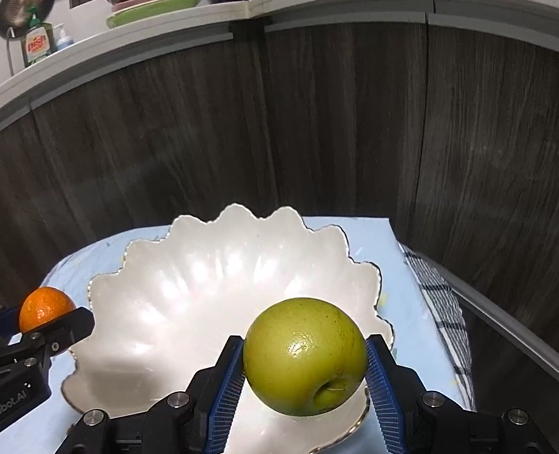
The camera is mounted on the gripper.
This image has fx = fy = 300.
- Compute the depth of the point at column 338, row 134 in camera coordinates. (Unit: millimeters) Leave out the unit.
= 448
- Compute the depth of the point at column 249, row 435 in camera coordinates. (Unit: millimeters) Leave out the unit.
= 187
- Compute the depth of the point at column 450, row 234 in camera coordinates. (Unit: millimeters) Leave out the unit.
= 333
- Compute the depth of the point at column 300, row 88 in camera coordinates. (Unit: millimeters) Leave out the unit.
= 479
